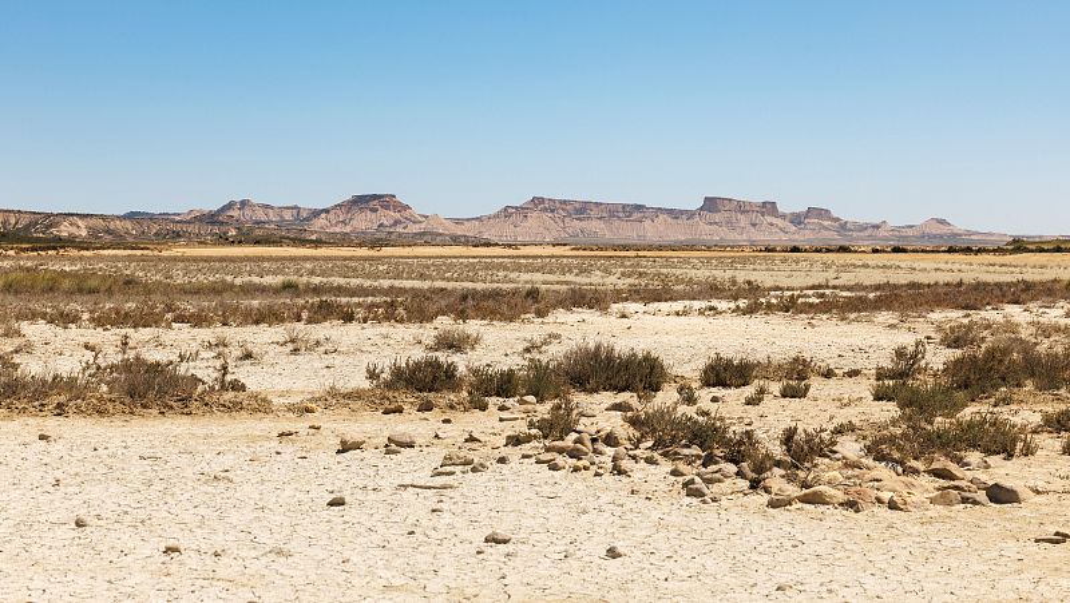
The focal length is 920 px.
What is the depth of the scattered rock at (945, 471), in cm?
875.8
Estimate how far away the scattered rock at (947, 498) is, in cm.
794.9
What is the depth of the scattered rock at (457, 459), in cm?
953.5
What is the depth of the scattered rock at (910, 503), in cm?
788.3
